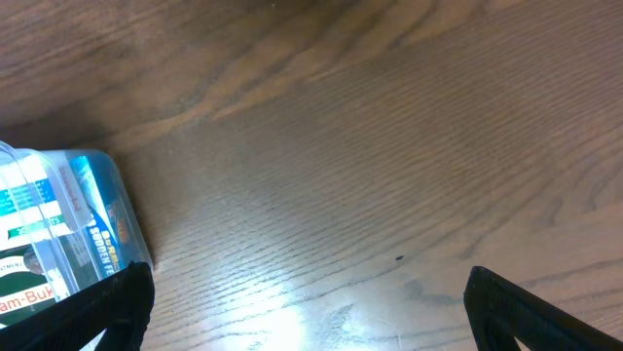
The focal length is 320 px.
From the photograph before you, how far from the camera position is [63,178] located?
0.191 meters

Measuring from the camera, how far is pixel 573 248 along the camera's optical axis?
10.37 inches

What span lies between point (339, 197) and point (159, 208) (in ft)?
0.464

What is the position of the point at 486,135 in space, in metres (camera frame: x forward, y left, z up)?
(0.248, -0.140, 0.031)

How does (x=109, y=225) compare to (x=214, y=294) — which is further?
(x=214, y=294)

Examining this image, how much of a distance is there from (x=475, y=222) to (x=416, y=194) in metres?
0.056

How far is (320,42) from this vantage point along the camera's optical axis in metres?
0.234

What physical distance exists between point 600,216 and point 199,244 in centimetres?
33.1

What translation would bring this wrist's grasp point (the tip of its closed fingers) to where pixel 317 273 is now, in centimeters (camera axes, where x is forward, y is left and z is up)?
(16.3, -0.8, -4.6)

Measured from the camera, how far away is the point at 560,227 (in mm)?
261

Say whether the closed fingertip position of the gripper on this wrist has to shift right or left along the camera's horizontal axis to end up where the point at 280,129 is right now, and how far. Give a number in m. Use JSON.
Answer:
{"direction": "left", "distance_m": 0.021}

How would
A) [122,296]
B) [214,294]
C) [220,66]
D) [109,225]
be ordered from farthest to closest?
1. [214,294]
2. [220,66]
3. [109,225]
4. [122,296]

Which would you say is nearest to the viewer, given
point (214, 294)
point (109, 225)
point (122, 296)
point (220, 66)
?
point (122, 296)

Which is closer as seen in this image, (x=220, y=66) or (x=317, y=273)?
(x=220, y=66)

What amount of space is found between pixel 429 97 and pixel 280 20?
12.6cm

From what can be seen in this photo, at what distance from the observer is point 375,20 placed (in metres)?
0.233

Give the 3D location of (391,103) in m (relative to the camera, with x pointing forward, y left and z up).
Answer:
(0.242, -0.064, 0.054)

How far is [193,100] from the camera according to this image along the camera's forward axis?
236mm

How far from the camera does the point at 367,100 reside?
0.791ft

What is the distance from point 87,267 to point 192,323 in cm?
9.8

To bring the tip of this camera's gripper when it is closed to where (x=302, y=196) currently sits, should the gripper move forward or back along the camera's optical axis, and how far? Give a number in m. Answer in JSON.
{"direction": "forward", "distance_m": 0.155}

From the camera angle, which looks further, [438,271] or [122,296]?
[438,271]

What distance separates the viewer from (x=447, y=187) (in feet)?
0.828

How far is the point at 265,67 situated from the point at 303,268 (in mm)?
160

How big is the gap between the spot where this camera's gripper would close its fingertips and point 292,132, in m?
0.162

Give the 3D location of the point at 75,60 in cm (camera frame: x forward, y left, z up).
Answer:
(22.9, 17.1, 8.3)

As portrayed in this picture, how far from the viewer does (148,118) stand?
237 millimetres
